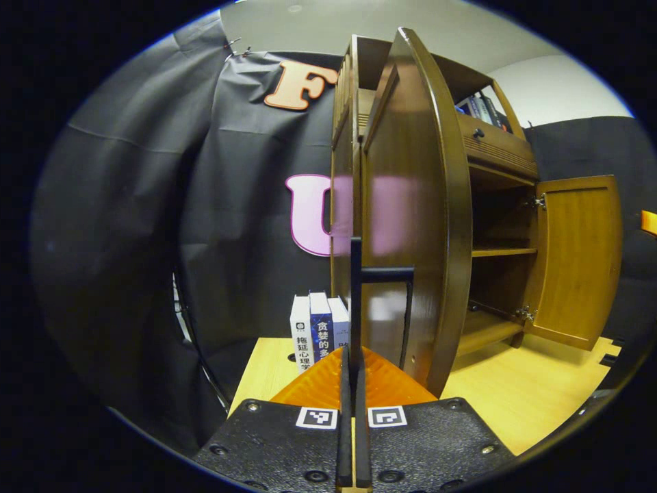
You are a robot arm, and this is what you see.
The spot at (276, 266) is at a depth of 0.65 meters.
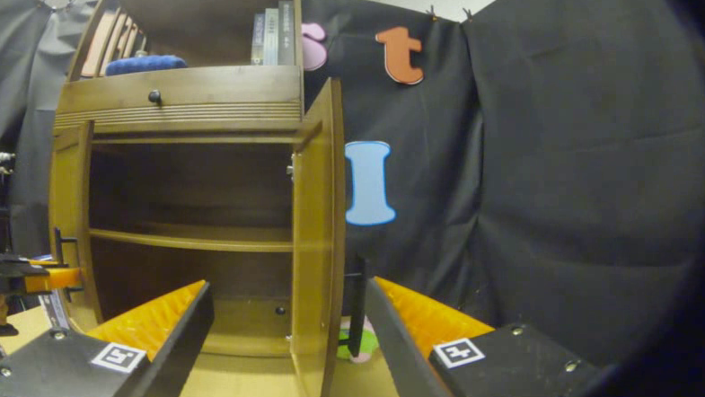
The spot at (224, 292) is at a depth of 0.82 meters.
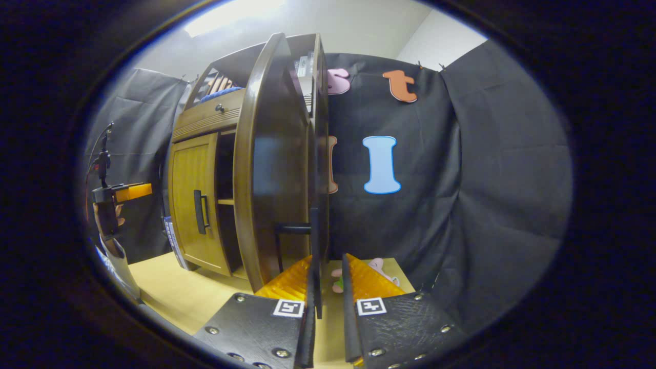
The spot at (254, 214) is at a depth of 0.09 meters.
